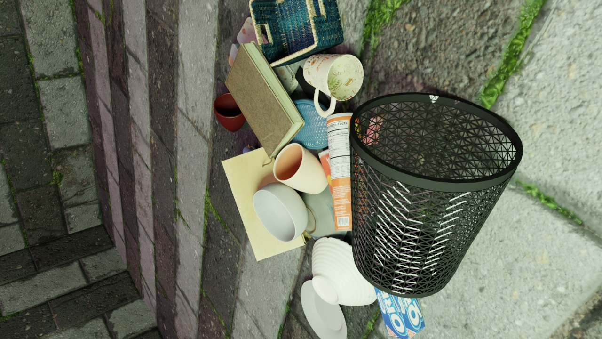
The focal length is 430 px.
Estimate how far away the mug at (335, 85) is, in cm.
80.3
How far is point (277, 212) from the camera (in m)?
0.903
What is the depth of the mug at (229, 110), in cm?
114.1
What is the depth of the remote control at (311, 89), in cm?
89.6
